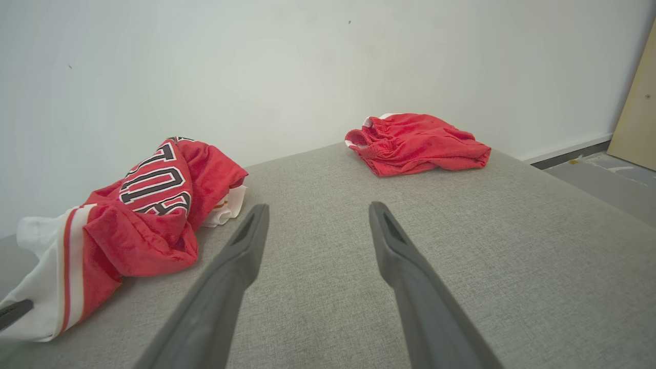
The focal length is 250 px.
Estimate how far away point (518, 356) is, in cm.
14.7
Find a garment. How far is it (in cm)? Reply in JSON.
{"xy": [406, 144], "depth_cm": 31.6}
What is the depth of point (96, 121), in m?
0.522
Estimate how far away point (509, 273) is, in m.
0.191
